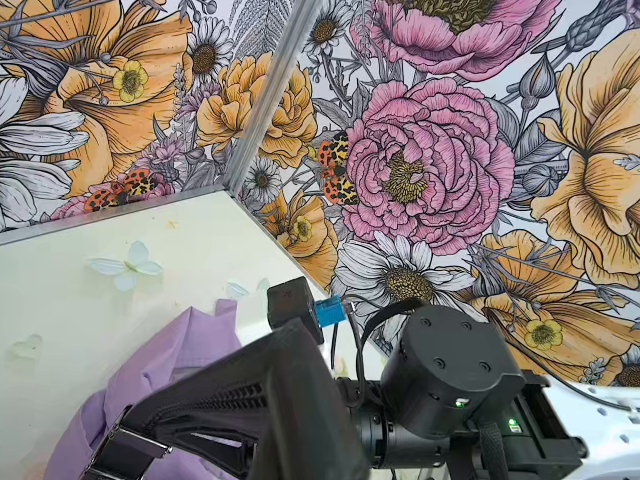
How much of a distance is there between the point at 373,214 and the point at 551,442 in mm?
564

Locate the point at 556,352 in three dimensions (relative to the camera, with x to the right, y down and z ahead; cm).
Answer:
(44.0, 19.6, 66.3)

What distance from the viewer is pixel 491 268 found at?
68.2 centimetres

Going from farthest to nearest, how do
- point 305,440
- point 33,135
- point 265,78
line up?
point 265,78 > point 33,135 > point 305,440

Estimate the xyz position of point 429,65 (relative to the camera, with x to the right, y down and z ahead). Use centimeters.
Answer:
(20.2, -30.4, 64.2)

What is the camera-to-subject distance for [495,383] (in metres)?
0.194

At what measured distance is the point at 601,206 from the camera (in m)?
0.574

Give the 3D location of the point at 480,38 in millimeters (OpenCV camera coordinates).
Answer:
(271, -321, 591)

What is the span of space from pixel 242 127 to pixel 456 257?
0.578m

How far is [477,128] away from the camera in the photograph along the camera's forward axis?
2.067 feet

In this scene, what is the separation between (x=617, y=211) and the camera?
565 millimetres

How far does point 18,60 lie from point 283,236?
632 millimetres

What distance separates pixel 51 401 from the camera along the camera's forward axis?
0.402 meters

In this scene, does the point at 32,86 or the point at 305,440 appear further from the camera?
the point at 32,86

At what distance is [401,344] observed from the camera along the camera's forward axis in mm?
210

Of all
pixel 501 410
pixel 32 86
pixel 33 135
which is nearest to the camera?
pixel 501 410

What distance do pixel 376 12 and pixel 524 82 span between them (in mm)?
294

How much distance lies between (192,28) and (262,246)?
44.2cm

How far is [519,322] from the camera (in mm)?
682

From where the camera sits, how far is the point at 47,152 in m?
0.493

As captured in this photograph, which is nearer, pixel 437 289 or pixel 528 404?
pixel 528 404

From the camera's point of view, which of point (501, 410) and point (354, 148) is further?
point (354, 148)

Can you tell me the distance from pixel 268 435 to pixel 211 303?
23.19 inches
